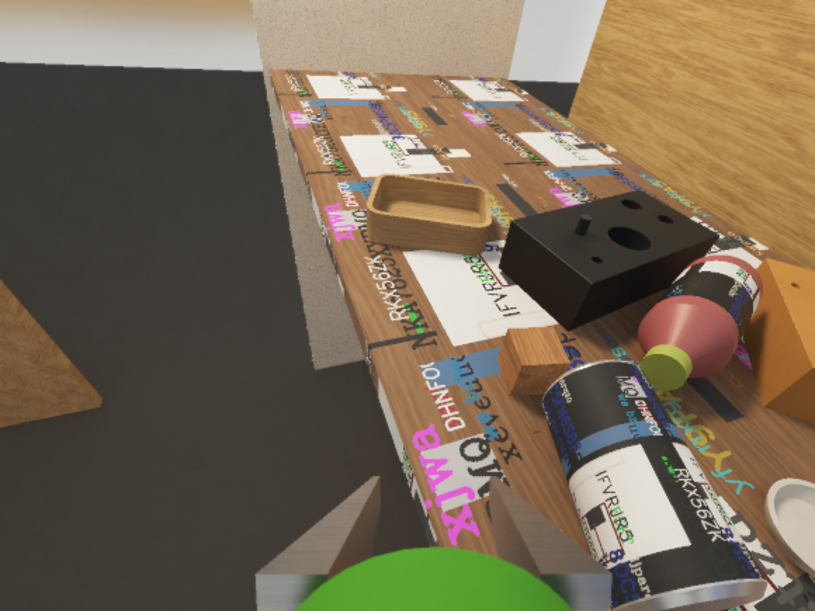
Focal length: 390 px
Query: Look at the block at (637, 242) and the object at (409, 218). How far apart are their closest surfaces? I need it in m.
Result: 0.026 metres.
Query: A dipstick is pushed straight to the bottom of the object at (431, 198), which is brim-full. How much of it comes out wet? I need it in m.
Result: 0.028 metres.
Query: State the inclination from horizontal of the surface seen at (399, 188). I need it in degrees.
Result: 90 degrees.
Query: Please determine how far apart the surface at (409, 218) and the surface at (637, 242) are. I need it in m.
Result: 0.218 metres.
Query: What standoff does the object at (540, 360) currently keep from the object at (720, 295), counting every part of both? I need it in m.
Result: 0.058 metres.
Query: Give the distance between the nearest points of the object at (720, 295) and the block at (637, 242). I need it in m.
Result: 0.009 metres.
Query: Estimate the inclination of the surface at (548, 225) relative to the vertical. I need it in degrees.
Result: 90 degrees.
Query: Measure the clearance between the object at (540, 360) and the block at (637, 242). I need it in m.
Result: 0.046 metres.
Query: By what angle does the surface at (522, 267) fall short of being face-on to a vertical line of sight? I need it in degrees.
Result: 90 degrees.
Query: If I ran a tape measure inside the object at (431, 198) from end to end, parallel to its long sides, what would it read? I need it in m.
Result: 0.114 metres.
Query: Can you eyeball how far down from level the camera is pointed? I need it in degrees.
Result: 42 degrees.
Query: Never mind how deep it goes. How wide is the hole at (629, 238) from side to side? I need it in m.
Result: 0.039 metres.
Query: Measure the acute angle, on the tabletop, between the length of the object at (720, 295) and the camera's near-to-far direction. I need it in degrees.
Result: 42 degrees.
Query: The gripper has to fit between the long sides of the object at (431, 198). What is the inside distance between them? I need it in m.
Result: 0.080 metres.
